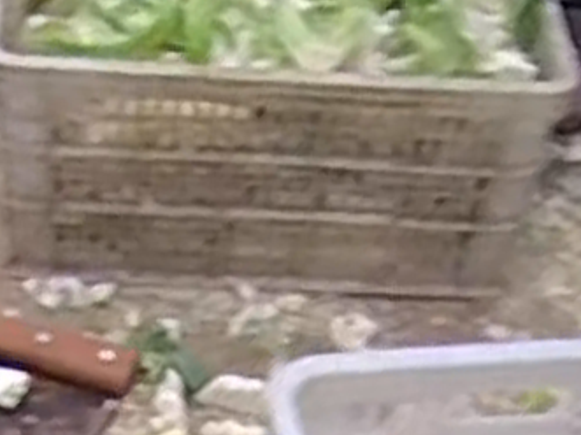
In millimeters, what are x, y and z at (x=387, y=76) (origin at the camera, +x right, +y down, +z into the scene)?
(88, -129, 1231)

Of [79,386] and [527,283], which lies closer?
[79,386]

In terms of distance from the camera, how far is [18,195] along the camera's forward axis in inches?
49.44

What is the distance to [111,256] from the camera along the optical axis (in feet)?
4.313

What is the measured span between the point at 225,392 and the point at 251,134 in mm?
236

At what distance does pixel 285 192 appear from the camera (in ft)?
4.230

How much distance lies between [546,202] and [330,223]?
0.311 metres

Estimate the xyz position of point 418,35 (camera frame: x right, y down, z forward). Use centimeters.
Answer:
(12.0, -17.1, 127.0)

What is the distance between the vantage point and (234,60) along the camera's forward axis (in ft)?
3.998

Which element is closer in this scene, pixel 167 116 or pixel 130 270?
pixel 167 116

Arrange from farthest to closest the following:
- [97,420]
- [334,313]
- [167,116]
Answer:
[334,313], [167,116], [97,420]

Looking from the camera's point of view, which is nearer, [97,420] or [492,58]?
[97,420]

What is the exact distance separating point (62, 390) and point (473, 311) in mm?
620

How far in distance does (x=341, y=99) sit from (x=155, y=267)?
280mm

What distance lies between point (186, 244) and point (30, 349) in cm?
49.6

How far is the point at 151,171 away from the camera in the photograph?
1.250 meters

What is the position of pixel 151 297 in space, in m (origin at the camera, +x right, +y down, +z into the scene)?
(-0.138, 0.079, 1.331)

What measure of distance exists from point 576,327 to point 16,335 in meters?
0.732

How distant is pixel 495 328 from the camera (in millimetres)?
1349

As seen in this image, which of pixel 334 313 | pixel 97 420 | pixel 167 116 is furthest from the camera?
pixel 334 313

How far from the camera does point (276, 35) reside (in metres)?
1.208

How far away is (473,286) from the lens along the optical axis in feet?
4.464

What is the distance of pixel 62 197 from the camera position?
1.255 m
